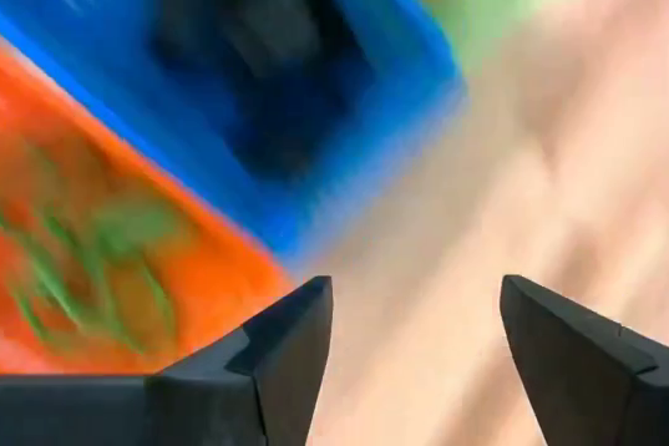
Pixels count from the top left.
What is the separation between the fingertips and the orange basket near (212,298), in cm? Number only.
12.9
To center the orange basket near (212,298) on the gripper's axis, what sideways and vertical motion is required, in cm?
left by 9.5, down by 4.5
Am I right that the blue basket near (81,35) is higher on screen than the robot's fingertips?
yes
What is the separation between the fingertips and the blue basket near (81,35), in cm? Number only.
18.6
